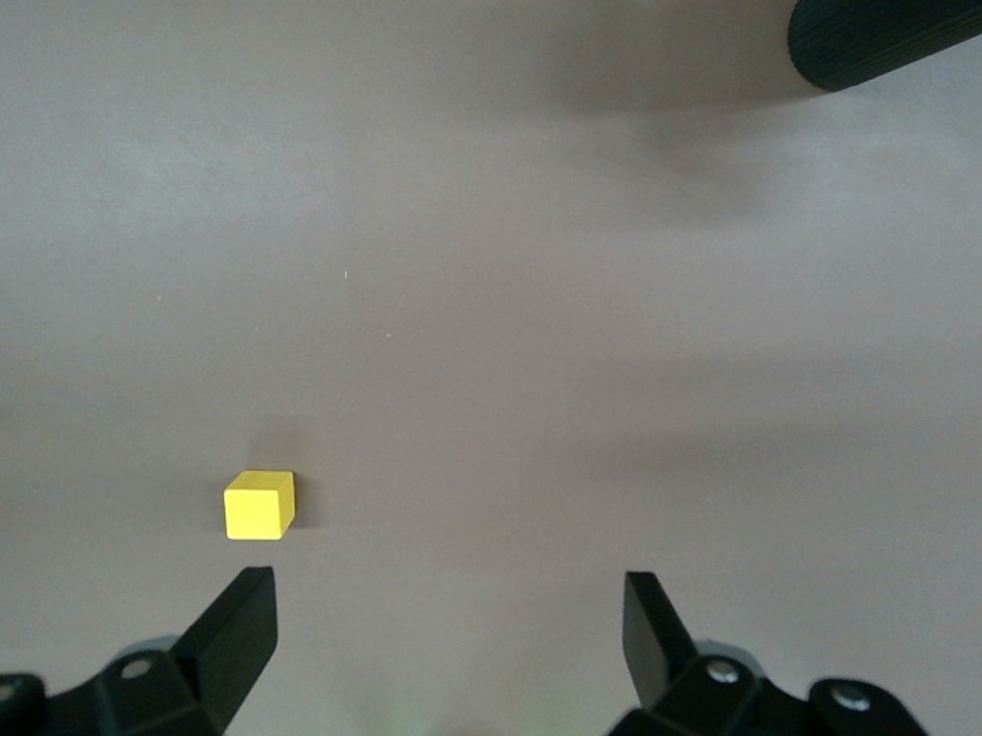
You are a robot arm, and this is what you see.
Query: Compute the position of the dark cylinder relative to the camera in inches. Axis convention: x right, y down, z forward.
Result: (10.4, -9.8, 17.5)
